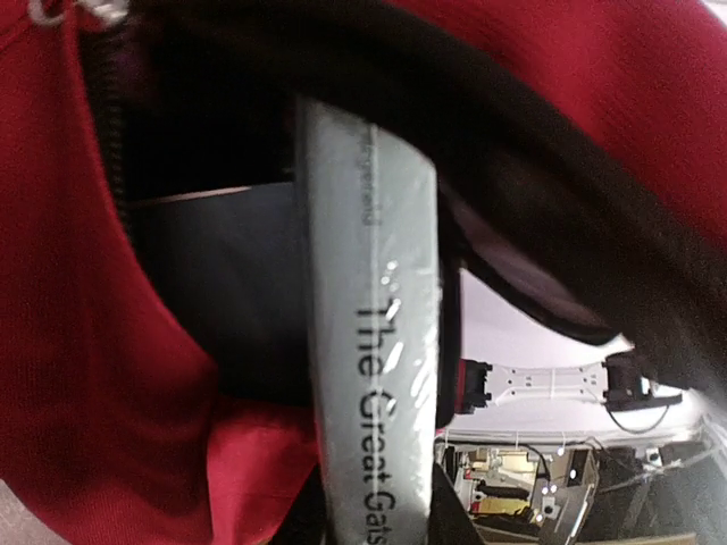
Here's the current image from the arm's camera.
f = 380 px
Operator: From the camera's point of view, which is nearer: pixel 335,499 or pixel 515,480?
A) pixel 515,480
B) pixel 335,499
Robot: B
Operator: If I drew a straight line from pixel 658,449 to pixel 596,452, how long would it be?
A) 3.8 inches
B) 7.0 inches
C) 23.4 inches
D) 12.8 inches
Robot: B
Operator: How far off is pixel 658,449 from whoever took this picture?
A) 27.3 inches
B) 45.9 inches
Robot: A
